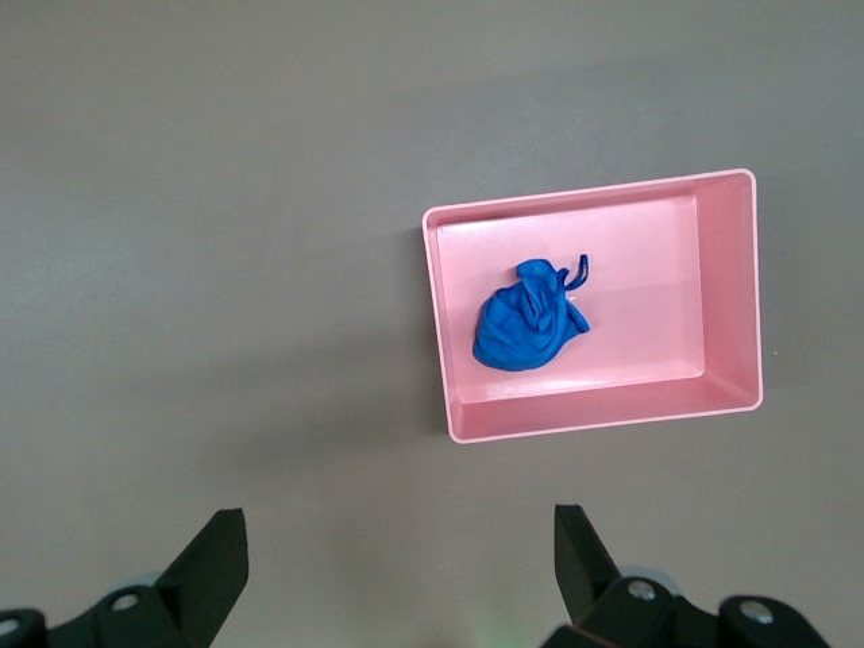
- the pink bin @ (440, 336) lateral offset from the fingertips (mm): 20 to the right
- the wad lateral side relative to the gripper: right
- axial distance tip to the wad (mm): 420
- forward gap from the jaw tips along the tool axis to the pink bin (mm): 382
